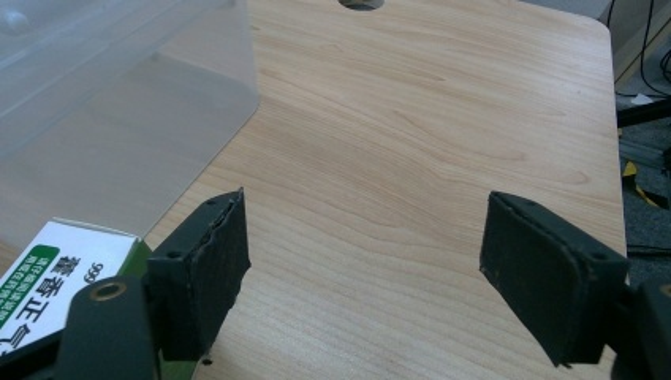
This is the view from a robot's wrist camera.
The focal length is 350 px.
What's the distance to the spot at x=86, y=290 from the camera position?
A. 13.9 inches
B. 4.4 inches
C. 2.5 inches
D. 7.8 inches
Answer: C. 2.5 inches
Which is the more faraway one, the carton located at x=56, y=269 or the spot at x=140, y=97?
A. the carton located at x=56, y=269
B. the spot at x=140, y=97
Answer: B. the spot at x=140, y=97
I need to know if the spot at x=184, y=73 is closer than 4 inches to the camera.
A. Yes
B. No
Answer: B. No
